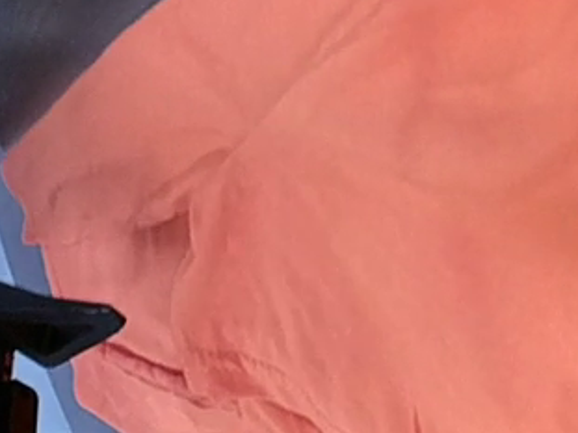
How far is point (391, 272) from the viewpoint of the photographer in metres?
0.17

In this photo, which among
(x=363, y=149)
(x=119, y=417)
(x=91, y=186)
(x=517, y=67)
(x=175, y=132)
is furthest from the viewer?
(x=119, y=417)

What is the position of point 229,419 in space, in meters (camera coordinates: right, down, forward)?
(-0.031, 0.098, 0.299)

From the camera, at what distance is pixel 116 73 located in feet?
0.95

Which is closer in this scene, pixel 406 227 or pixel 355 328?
pixel 406 227

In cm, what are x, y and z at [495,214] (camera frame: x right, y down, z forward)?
(4.5, 0.0, 13.3)

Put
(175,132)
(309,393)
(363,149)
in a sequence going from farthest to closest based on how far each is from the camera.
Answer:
1. (175,132)
2. (309,393)
3. (363,149)

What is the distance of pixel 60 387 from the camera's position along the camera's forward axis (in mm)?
758

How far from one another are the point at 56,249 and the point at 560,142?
1.502 ft

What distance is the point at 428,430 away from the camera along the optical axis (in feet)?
0.56

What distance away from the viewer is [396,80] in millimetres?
143

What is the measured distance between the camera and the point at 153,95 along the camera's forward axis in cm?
26.6

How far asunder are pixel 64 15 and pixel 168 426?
0.26 m

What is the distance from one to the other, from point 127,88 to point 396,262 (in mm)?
177

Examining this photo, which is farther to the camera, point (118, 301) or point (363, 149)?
point (118, 301)

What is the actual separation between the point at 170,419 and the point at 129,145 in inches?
6.92

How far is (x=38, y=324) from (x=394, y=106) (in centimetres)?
21.4

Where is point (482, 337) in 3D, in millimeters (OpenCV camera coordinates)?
(46, 29, 144)

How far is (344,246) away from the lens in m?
0.18

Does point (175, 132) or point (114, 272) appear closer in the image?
point (175, 132)

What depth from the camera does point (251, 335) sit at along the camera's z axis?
8.70 inches

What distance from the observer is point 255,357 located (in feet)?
0.74

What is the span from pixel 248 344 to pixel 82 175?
212mm
